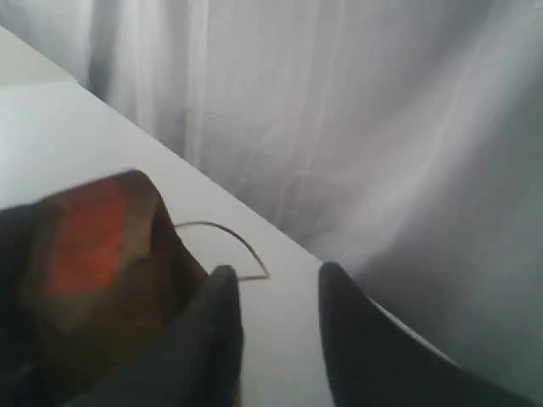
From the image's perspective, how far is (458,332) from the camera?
66.7cm

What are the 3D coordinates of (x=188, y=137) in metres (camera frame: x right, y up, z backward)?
(-0.210, 0.124, -1.071)

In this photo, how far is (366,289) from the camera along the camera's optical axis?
30.49 inches

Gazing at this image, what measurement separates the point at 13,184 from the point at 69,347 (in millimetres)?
543

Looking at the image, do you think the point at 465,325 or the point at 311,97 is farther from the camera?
the point at 311,97

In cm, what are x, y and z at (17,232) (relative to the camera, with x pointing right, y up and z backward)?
(-19.7, -3.6, -32.9)

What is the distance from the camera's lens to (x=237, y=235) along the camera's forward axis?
73.7 cm

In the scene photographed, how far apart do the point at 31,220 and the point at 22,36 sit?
1639 mm

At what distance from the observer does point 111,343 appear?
1.049 feet

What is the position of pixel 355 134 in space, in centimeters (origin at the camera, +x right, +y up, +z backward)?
(14.0, 8.6, -69.6)

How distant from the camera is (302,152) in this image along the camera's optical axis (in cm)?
79.8

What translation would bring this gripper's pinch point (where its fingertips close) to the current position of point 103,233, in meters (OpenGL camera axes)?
(-0.130, -0.003, -0.203)

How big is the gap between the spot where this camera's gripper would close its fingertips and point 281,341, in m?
0.495

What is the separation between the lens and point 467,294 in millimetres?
634

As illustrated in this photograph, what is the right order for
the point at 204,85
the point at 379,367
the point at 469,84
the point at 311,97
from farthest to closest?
the point at 204,85 > the point at 311,97 > the point at 469,84 > the point at 379,367

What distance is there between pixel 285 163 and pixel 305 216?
0.116m

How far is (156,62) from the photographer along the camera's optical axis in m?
1.057

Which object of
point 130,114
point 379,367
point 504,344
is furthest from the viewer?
point 130,114

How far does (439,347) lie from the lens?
0.700 metres

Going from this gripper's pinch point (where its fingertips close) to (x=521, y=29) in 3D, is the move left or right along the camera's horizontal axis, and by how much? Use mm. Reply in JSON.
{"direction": "right", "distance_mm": 285}

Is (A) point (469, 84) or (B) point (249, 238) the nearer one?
(A) point (469, 84)

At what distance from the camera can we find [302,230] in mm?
867

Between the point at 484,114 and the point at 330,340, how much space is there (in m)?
0.522

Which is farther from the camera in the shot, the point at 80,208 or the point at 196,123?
the point at 196,123

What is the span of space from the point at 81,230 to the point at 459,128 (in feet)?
1.574

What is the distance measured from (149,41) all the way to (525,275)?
0.933 m

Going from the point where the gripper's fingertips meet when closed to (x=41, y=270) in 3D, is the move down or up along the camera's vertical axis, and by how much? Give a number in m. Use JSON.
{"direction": "down", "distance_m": 0.031}
